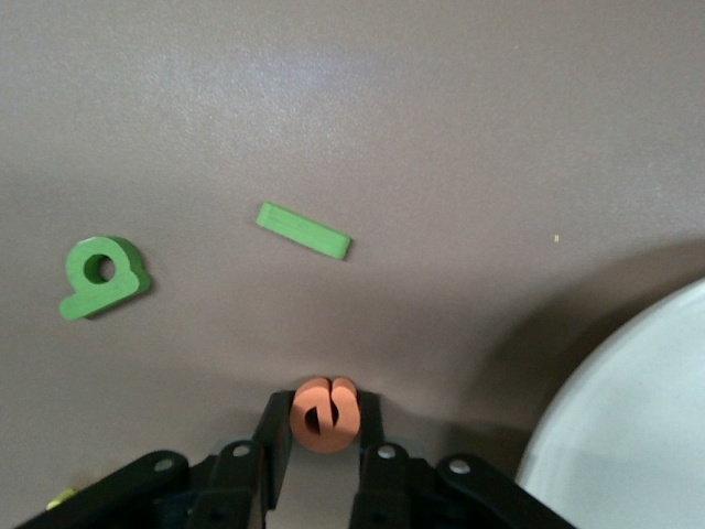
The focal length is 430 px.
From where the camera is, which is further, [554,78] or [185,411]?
[185,411]

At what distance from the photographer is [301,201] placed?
15.1 centimetres

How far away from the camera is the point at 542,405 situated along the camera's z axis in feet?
0.507

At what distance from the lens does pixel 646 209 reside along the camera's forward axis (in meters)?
0.145

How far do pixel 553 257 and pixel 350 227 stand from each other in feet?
0.235

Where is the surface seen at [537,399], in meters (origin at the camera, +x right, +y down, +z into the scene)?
(0.066, 0.049, 0.154)

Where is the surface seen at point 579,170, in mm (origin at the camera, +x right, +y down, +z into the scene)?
(77, -33, 145)

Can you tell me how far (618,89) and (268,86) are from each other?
118 millimetres

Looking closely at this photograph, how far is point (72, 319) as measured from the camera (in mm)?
153

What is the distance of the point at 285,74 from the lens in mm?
145

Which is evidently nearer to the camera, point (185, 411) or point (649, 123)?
point (649, 123)

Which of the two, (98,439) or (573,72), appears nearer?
(573,72)

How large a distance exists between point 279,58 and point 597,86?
0.108 m

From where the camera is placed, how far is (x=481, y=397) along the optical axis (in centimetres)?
15.5

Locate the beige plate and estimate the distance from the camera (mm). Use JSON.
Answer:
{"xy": [639, 442], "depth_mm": 149}

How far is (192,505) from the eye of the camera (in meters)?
0.105

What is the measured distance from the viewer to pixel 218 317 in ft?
0.517

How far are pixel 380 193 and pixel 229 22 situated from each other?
0.078 meters
